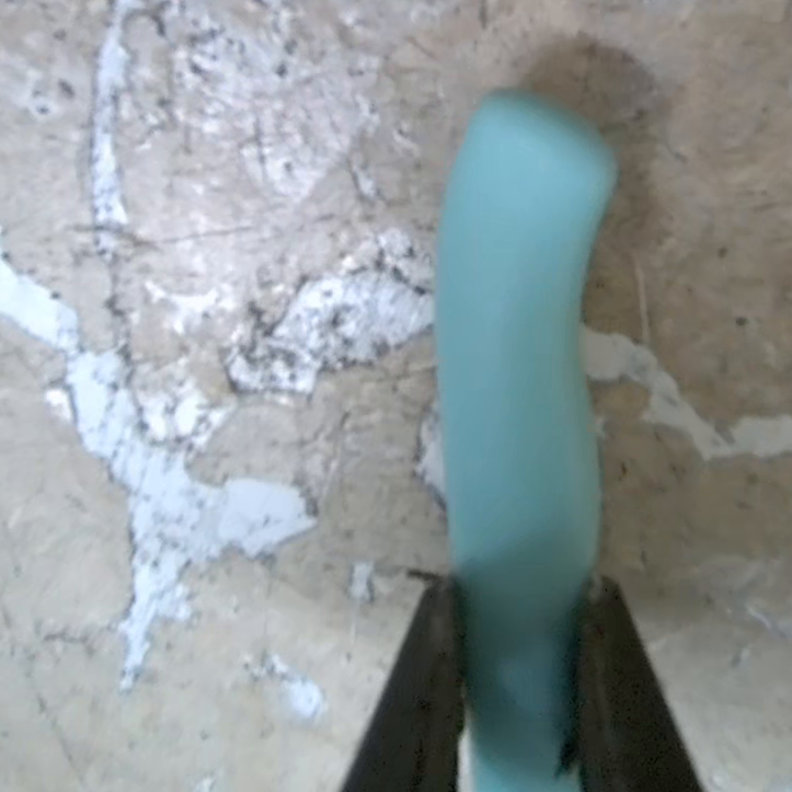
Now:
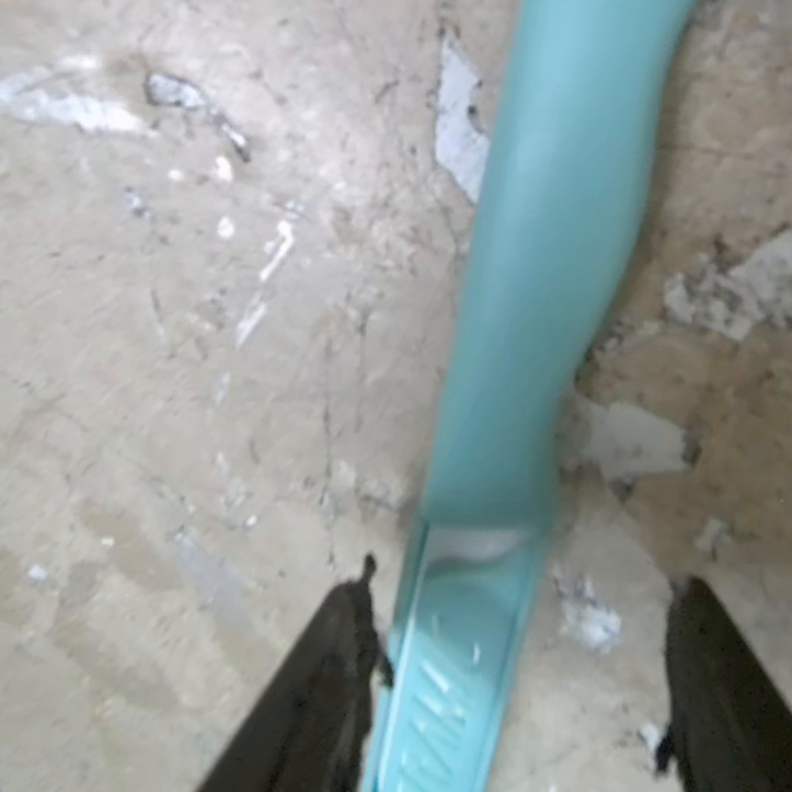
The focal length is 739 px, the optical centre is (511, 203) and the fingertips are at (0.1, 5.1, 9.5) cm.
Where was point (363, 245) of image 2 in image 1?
out of view
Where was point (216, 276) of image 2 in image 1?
out of view
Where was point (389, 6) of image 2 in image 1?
out of view
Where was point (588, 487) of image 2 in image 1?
[238, 567]
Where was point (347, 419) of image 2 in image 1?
[6, 566]
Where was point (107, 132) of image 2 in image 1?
out of view
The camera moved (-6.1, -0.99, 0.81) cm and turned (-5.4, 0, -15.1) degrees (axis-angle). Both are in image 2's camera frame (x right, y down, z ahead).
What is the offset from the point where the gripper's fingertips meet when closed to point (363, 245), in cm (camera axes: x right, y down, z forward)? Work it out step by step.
Same point in image 1: out of view, so can't triangulate
Depth ~ 9.6 cm
Right of the camera = (x - centre x) * depth / focal length = (363 - 511) * 9.6 / 739 = -1.9 cm
Down from the camera = (y - centre y) * depth / focal length = (245 - 203) * 9.6 / 739 = 0.5 cm
From the fingertips = (right, down, depth) - fingertips = (-1.9, 0.5, 9.6) - (0.1, 5.1, 9.5) = (-2.0, -4.6, 0.1) cm
Between the fingers? no
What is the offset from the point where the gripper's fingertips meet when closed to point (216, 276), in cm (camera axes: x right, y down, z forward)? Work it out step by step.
Same point in image 1: out of view, so can't triangulate
Depth ~ 10.0 cm
Right of the camera = (x - centre x) * depth / focal length = (216 - 511) * 10.0 / 739 = -4.0 cm
Down from the camera = (y - centre y) * depth / focal length = (276 - 203) * 10.0 / 739 = 1.0 cm
From the fingertips = (right, down, depth) - fingertips = (-4.0, 1.0, 10.0) - (0.1, 5.1, 9.5) = (-4.1, -4.1, 0.5) cm
Between the fingers? no
